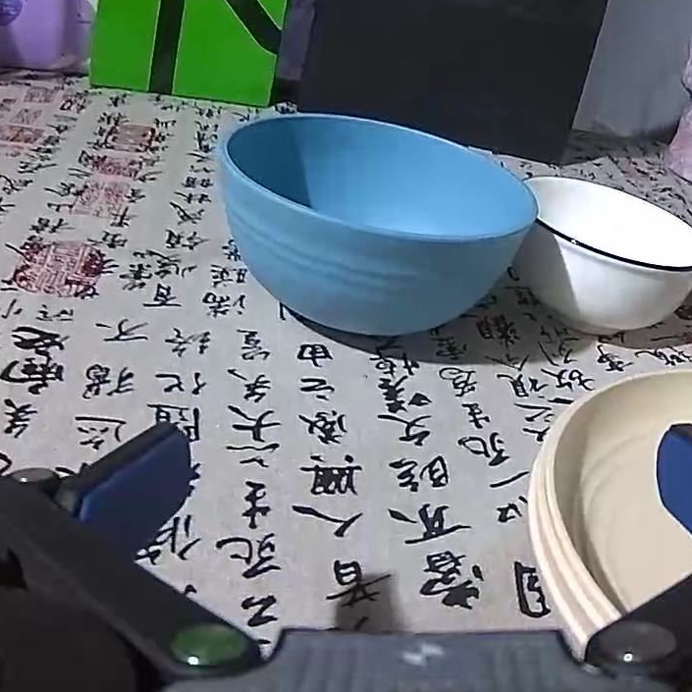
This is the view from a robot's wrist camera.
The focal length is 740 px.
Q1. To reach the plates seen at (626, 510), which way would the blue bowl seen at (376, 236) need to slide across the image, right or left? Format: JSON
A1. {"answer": "right"}

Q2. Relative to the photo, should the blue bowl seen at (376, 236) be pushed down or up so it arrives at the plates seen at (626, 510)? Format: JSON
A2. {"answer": "down"}

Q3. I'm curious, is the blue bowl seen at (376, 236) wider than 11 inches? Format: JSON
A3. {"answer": false}

